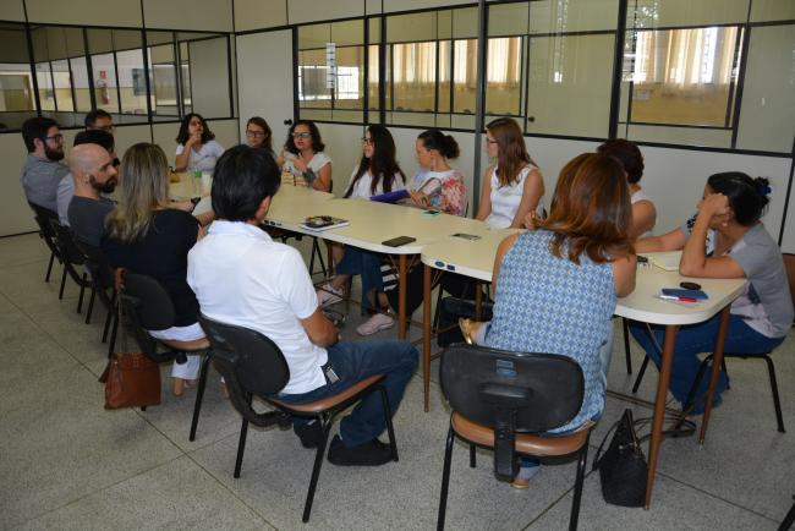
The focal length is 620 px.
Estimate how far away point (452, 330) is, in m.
3.516
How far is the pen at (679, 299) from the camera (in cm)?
209.2
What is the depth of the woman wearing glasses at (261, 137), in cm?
525.4
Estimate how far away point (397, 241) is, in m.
2.921
